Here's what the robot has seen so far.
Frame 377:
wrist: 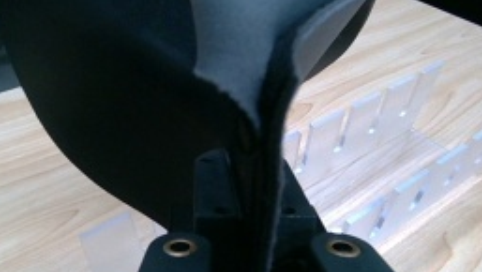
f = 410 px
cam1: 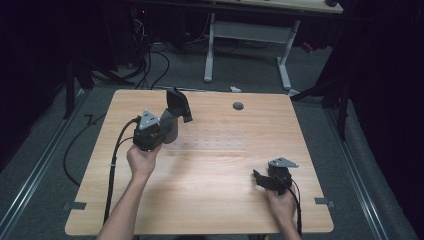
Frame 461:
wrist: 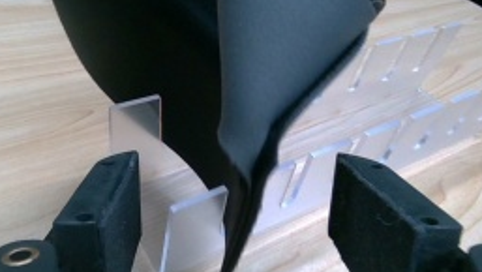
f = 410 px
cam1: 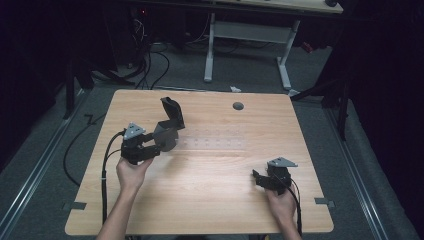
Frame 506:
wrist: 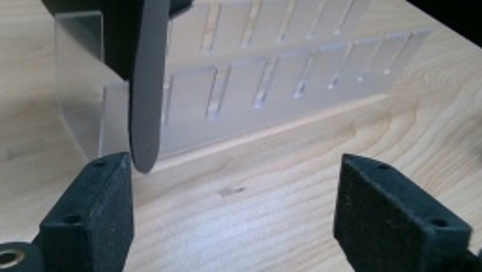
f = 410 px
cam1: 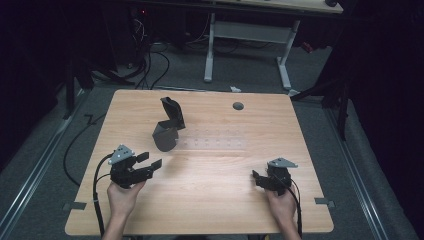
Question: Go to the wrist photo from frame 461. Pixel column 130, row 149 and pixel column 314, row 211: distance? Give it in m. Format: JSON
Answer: {"result_m": 0.123}

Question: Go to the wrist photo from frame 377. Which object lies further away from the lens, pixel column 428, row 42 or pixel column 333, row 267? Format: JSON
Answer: {"result": "pixel column 428, row 42"}

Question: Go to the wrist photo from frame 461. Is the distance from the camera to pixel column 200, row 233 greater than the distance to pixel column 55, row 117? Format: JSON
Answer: {"result": false}

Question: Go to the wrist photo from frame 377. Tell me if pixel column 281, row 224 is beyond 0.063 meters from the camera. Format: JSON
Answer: {"result": true}

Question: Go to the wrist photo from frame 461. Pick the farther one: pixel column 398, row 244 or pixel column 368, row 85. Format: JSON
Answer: {"result": "pixel column 368, row 85"}

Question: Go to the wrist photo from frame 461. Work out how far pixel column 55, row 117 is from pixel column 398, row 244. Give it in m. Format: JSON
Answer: {"result_m": 0.250}

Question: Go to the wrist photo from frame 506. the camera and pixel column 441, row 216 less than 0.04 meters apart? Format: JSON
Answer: {"result": false}

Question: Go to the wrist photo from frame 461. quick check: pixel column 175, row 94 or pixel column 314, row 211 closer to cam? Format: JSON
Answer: {"result": "pixel column 175, row 94"}

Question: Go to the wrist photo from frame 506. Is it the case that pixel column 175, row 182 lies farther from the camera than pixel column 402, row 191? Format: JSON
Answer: {"result": true}

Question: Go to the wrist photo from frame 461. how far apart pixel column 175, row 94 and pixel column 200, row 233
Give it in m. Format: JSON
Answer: {"result_m": 0.066}

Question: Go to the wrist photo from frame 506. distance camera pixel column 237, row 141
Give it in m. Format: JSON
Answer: {"result_m": 0.290}

